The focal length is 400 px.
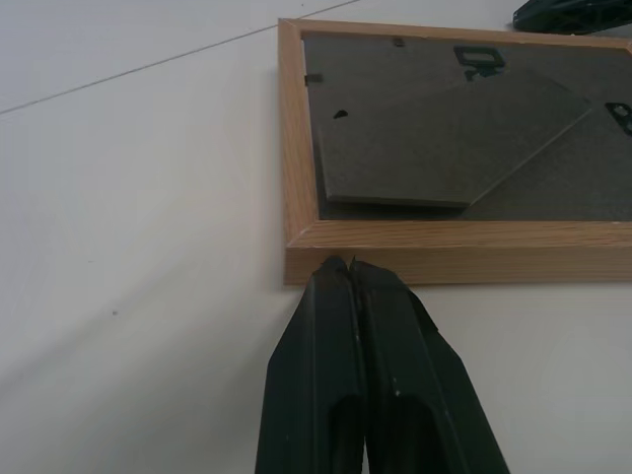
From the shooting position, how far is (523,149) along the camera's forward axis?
12.3cm

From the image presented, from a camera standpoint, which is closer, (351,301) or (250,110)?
(351,301)

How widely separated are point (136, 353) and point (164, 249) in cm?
3.3

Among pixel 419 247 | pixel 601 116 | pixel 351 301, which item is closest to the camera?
pixel 351 301

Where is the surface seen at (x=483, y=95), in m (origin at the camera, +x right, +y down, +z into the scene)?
(0.058, -0.049, 0.138)

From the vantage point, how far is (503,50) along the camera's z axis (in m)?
0.167

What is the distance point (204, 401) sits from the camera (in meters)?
0.098

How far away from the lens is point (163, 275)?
0.118 m

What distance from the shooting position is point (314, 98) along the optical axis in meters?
0.135

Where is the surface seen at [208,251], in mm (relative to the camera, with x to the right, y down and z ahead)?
(-33, 4, 125)

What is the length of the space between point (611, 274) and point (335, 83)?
109 millimetres

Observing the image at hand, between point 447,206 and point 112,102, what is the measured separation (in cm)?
14.4

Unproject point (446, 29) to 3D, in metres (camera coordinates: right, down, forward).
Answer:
(0.057, -0.091, 0.174)

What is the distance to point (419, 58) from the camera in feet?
0.515

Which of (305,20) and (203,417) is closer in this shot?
(203,417)

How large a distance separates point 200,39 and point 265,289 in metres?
0.148

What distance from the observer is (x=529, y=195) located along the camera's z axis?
0.378ft

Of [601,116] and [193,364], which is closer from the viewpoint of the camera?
[193,364]

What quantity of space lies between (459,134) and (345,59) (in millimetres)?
57

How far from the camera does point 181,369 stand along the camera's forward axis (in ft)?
0.336

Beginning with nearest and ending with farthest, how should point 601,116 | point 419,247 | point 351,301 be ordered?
1. point 351,301
2. point 419,247
3. point 601,116

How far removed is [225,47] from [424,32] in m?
0.095

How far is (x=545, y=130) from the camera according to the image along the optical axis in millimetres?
132
